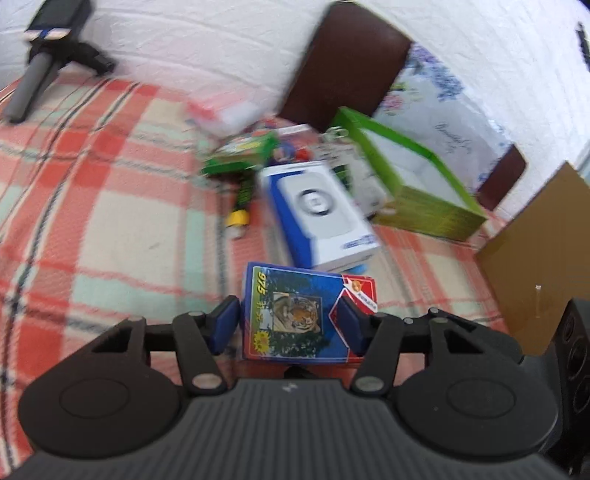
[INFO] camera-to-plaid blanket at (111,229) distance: 17 cm
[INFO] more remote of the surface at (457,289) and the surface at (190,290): The surface at (457,289)
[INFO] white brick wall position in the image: (207,44)
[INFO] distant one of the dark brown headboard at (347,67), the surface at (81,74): The dark brown headboard at (347,67)
